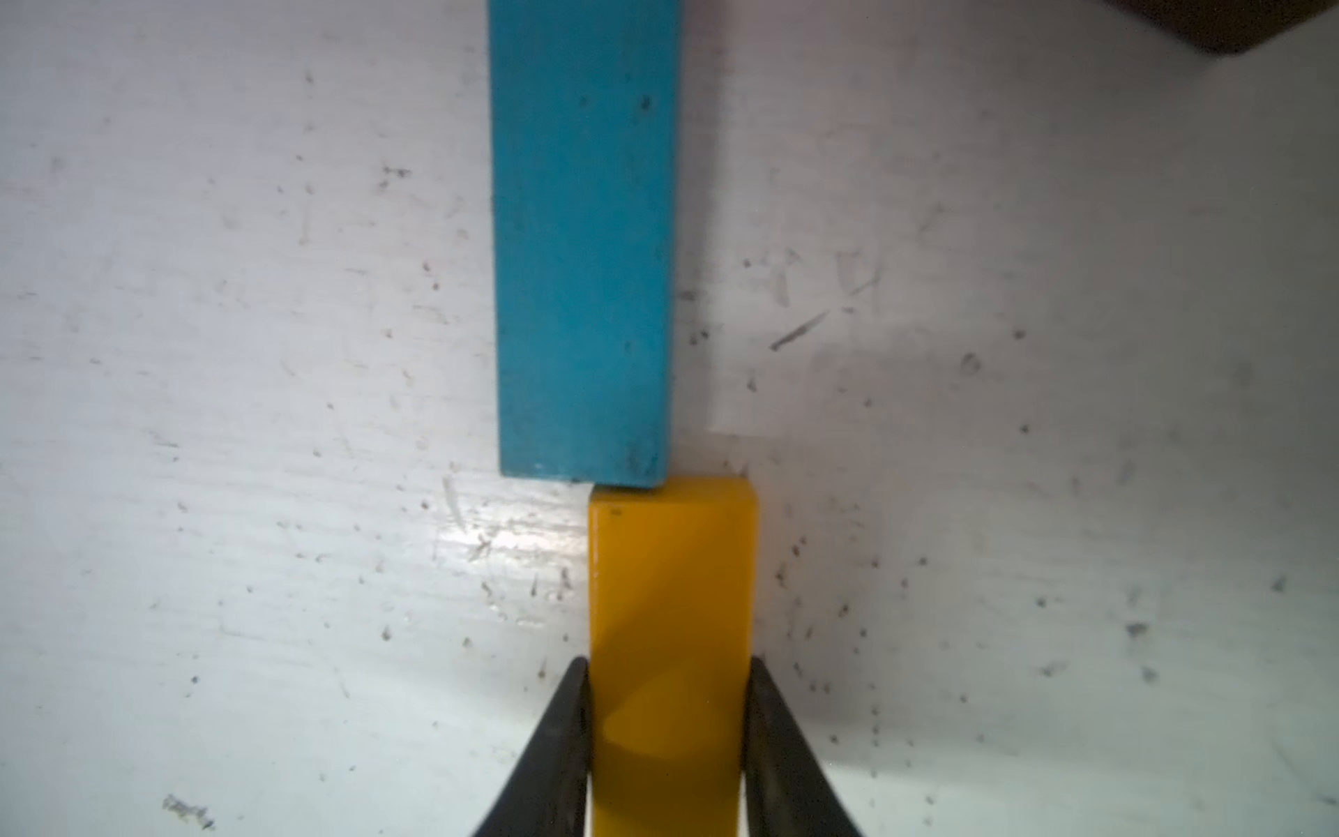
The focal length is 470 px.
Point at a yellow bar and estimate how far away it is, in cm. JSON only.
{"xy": [676, 536], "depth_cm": 8.0}
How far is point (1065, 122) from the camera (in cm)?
7.9
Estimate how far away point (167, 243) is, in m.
0.095
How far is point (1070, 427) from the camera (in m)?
0.087
